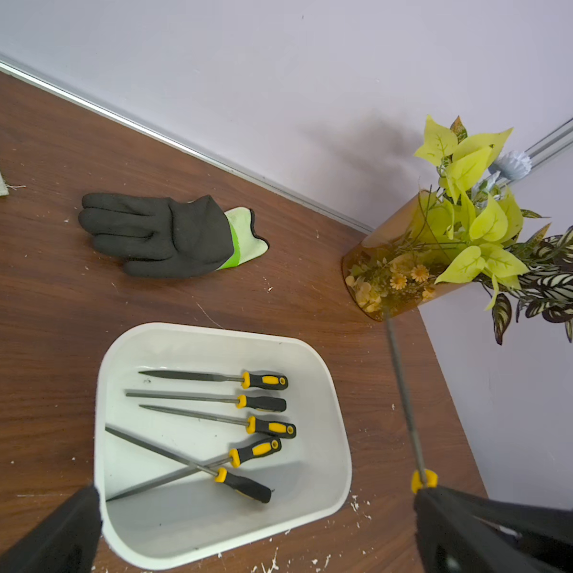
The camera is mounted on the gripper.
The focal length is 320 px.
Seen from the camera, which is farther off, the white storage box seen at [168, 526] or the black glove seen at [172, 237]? the black glove
